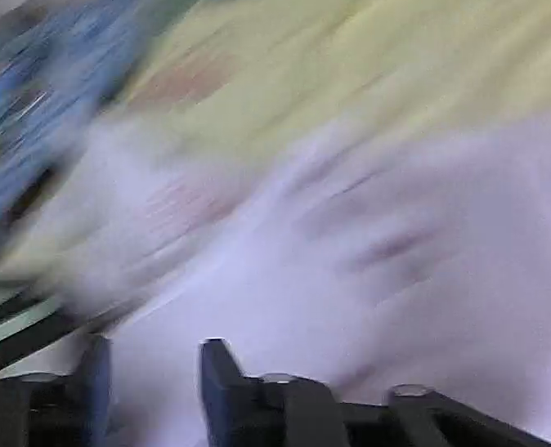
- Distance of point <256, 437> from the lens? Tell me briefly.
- I'd say 9.5 cm.
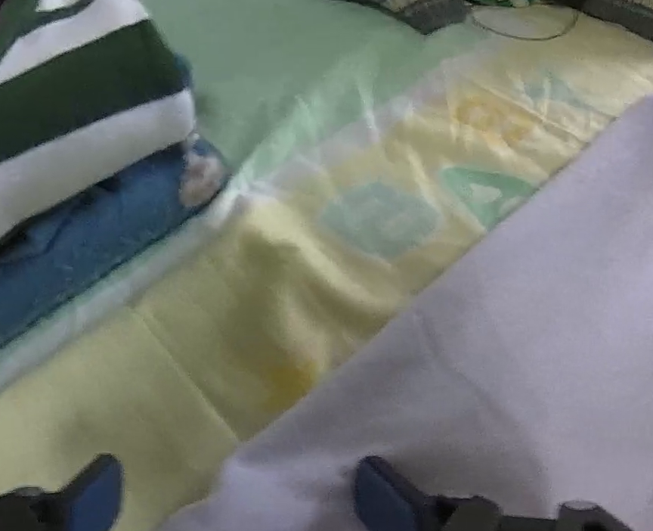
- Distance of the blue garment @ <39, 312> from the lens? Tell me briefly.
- I'd say 20.2 cm.
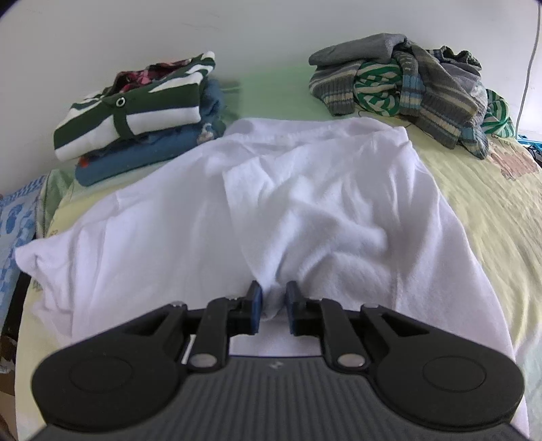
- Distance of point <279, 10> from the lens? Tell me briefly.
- I'd say 32.7 cm.
